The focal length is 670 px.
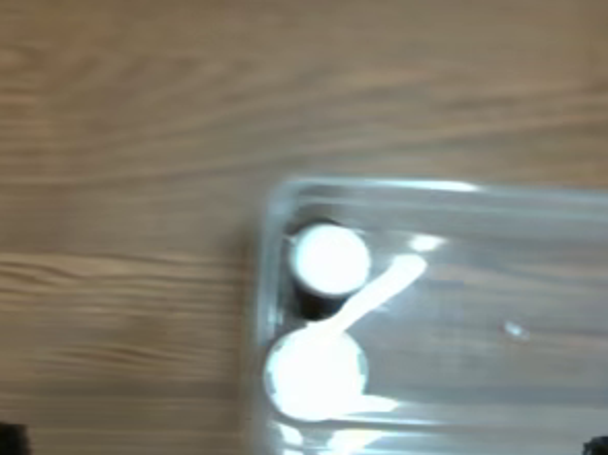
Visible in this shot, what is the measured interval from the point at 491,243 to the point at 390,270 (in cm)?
6.5

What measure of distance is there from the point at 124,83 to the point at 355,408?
23.6cm

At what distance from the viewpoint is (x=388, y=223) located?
0.41 metres

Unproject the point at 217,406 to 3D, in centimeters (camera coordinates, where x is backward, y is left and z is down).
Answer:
(-38.0, 4.9, 10.2)

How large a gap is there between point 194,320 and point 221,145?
0.343ft

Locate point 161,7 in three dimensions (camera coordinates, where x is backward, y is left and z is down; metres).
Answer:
(-0.410, 0.088, -0.136)

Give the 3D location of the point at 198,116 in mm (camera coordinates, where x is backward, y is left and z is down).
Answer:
(-402, 63, -67)

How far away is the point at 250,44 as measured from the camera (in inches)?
16.22

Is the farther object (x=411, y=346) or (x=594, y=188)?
(x=594, y=188)

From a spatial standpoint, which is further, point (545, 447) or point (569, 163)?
point (569, 163)

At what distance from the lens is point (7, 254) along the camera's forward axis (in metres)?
0.38

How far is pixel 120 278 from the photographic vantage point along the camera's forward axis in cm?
38.5

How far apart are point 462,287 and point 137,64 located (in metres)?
0.24

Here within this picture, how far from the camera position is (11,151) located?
1.275ft

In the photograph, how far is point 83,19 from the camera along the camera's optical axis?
0.40 metres

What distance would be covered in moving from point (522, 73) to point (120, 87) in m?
0.25

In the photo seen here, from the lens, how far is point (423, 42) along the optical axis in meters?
0.42

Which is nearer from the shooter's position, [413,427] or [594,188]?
[413,427]

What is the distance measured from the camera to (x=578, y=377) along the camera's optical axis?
0.40 metres

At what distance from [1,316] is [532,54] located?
36.0cm

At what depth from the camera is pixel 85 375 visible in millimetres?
375
